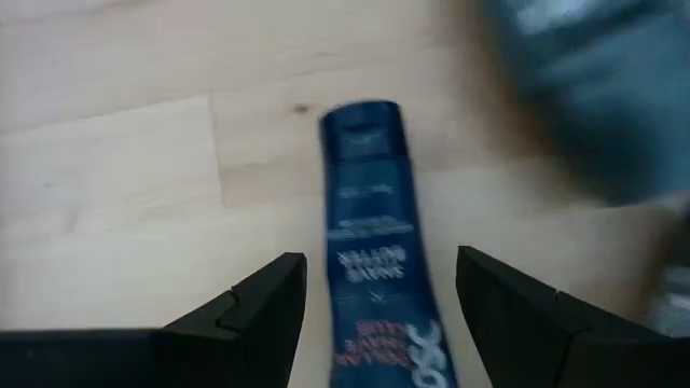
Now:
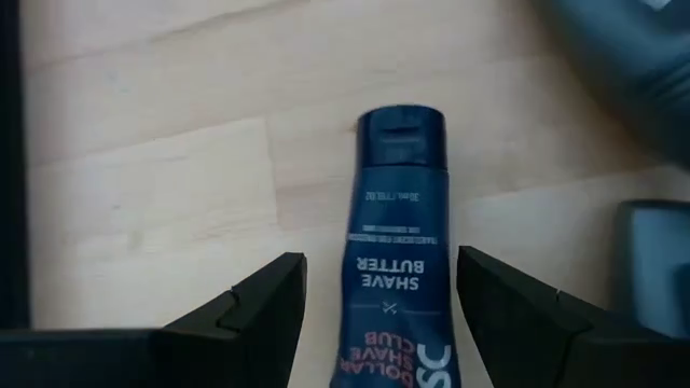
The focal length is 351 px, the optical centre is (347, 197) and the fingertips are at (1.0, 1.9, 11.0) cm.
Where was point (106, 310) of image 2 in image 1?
[41, 296]
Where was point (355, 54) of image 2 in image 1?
[297, 38]
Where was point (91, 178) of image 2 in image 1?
[18, 156]
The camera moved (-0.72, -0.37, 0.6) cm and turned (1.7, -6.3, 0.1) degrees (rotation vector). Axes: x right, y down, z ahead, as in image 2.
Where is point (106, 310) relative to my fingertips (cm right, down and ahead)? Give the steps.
Same point in image 1: (41, 296)
Lens distortion: small, but there's too little parallax to triangulate reliably
Depth: about 14.3 cm
Right of the camera: about -10.0 cm
Down from the camera: about 4.7 cm
From the fingertips = (right, down, depth) - fingertips = (-10.0, 4.7, 14.3) - (1.0, 1.9, 11.0) = (-11.0, 2.8, 3.3) cm
If I closed now, would that point be between the fingertips? no
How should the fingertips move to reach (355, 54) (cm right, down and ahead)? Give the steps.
Same point in image 1: (297, 38)
Lens distortion: small
Without the rotation = (297, 38) rotated by (-1.7, 6.3, -0.1) degrees = (336, 52)
Shift in x = 336 - 355 = -19 px
Pixels from centre = 336 - 347 = -11 px
Depth = (focal length * move right - pixels from centre * move ahead) / shift = (351 * (-0.72) - (-11) * 0.6) / (-19) = (-252.72 - (-6.6)) / (-19) = -246.12 / (-19) = 13.0 cm
Right of the camera = (x - centre x) * depth / focal length = (355 - 347) * 13.0 / 351 = 0.3 cm
Down from the camera = (y - centre y) * depth / focal length = (54 - 197) * 13.0 / 351 = -5.3 cm
From the fingertips = (right, down, depth) - fingertips = (0.3, -5.3, 13.0) - (1.0, 1.9, 11.0) = (-0.7, -7.2, 2.0) cm
If I closed now, would that point be between the fingertips? no
